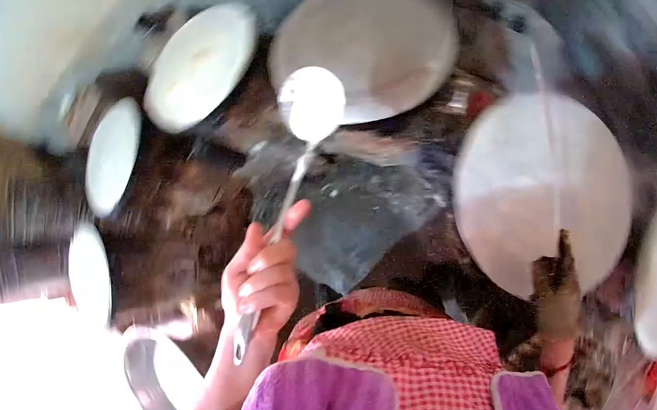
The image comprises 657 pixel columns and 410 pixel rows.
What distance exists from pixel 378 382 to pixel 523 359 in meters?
0.511

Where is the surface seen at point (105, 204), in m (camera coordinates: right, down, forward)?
(-0.771, -0.003, 0.828)

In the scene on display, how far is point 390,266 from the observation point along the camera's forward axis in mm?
1300

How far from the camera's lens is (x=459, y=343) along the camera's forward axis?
0.322 meters

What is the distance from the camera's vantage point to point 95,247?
0.788 m

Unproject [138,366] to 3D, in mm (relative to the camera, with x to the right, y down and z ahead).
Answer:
(-778, 661, 910)

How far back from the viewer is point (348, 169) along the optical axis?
1386mm

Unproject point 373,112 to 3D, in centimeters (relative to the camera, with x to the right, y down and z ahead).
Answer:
(8.4, -17.4, 54.5)

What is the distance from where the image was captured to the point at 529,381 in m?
0.233

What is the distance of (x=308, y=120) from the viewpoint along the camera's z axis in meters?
0.379

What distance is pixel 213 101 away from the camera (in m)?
0.654

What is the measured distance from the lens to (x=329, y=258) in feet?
4.611

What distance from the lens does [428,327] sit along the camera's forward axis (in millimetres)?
355
